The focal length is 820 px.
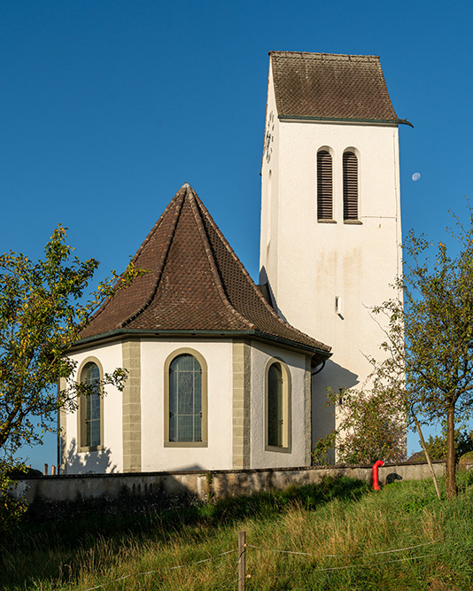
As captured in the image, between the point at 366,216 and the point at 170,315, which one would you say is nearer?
the point at 170,315

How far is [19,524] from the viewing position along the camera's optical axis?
55.7 ft

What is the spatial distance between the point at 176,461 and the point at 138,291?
497 cm

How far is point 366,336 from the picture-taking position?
2828cm

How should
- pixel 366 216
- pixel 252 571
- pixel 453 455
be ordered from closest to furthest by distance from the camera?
1. pixel 252 571
2. pixel 453 455
3. pixel 366 216

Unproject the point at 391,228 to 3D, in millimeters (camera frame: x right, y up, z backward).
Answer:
(5562, 2408, -29453)

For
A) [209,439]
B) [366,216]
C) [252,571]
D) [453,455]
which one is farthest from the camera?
[366,216]

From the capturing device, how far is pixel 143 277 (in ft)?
76.4

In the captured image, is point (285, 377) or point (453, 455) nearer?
point (453, 455)

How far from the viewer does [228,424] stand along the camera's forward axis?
2122cm

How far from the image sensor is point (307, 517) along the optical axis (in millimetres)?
15383

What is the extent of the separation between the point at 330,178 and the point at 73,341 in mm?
18297

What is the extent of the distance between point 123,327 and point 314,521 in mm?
8290

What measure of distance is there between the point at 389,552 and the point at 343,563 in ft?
2.44

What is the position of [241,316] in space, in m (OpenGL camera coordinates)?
(0.13, -0.56, -21.77)

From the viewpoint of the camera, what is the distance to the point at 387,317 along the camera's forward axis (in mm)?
28859

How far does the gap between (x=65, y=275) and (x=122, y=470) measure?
8.66 metres

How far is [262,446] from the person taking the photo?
2169cm

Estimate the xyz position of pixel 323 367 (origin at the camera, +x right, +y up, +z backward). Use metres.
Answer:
(2.82, -2.32, -26.59)

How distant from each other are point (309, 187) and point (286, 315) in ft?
15.9

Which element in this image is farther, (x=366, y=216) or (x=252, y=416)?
(x=366, y=216)

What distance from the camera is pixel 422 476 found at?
21.1 m

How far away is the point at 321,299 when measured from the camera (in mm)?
28562
